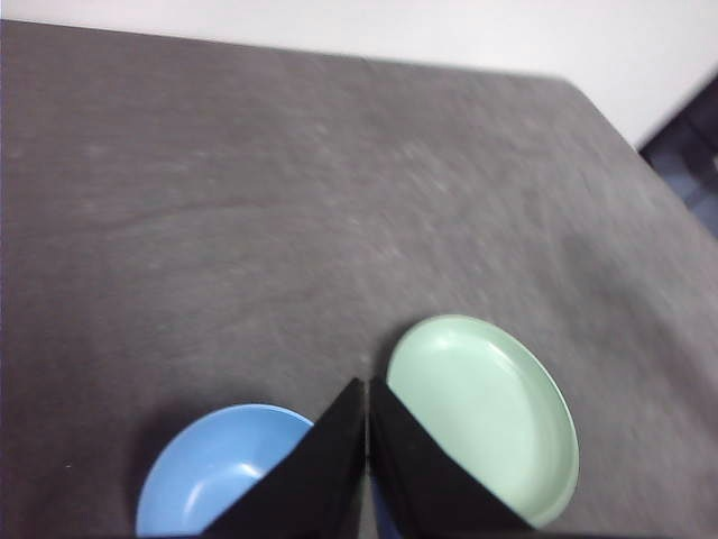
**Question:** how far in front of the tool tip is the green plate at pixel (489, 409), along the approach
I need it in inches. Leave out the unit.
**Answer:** 12.5

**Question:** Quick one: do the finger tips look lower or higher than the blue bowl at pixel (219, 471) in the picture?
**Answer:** higher

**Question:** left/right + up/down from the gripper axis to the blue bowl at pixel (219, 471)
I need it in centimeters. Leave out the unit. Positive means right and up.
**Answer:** (-10.7, -19.1)

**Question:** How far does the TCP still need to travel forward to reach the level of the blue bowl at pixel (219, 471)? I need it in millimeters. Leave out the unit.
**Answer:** 187

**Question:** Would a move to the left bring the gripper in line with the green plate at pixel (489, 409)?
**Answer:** no

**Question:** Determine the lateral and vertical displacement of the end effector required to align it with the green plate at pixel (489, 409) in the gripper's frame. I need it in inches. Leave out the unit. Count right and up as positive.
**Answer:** (4.7, -9.1)

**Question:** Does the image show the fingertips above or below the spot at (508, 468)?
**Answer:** above

